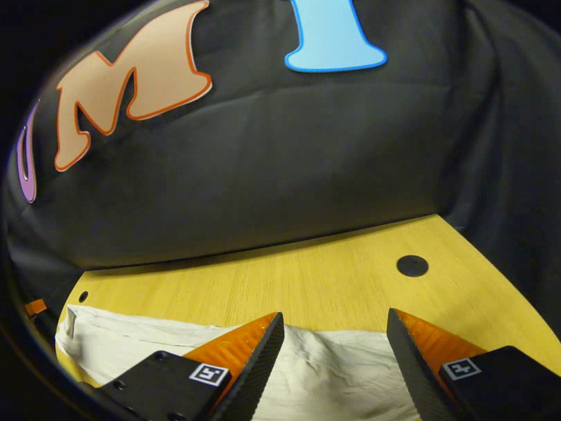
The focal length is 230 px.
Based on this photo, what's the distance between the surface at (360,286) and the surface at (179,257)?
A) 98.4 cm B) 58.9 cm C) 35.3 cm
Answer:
C)
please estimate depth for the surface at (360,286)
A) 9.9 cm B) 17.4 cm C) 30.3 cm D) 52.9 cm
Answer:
C)
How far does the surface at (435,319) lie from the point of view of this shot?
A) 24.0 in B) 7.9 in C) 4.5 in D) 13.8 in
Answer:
B)
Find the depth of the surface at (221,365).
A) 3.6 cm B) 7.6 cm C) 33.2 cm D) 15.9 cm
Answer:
B)
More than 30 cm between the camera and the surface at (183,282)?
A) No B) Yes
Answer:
B)
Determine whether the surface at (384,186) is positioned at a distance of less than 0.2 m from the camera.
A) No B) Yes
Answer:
A)
